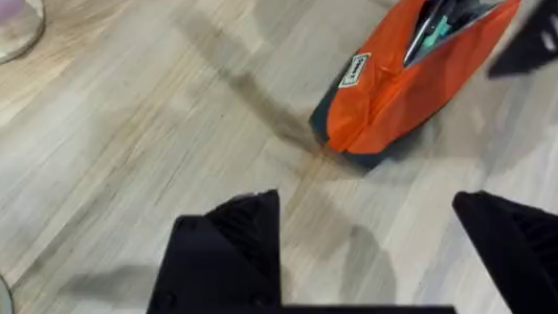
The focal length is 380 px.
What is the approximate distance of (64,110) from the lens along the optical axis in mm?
326

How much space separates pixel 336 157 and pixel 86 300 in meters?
0.237

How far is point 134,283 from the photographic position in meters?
0.292

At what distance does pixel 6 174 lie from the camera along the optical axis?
11.88 inches

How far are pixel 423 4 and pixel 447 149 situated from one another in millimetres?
144

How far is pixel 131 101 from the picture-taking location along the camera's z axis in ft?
1.114

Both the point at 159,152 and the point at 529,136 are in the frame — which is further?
the point at 529,136

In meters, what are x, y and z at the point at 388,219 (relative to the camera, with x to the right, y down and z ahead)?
(0.101, 0.057, 0.346)

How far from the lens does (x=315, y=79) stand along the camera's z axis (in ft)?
1.248

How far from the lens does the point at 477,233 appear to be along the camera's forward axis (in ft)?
0.509

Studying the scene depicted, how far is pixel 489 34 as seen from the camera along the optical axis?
0.334 m

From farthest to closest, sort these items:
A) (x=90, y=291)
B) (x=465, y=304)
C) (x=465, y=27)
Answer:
(x=465, y=304) → (x=465, y=27) → (x=90, y=291)

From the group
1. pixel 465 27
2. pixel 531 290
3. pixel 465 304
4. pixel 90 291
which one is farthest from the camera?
pixel 465 304

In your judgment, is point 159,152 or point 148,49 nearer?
point 159,152

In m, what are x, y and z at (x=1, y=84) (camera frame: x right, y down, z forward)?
(-0.233, -0.061, 0.324)

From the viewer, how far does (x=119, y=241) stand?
300 mm

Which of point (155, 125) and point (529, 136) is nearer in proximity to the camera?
point (155, 125)

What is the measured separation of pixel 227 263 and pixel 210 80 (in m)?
0.273

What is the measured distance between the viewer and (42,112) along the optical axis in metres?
0.323

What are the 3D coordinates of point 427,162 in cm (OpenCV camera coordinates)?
(14.5, 0.6, 37.2)

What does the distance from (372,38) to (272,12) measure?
0.109 metres

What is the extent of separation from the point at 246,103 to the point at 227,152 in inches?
2.05

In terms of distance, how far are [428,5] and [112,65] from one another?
0.910 ft
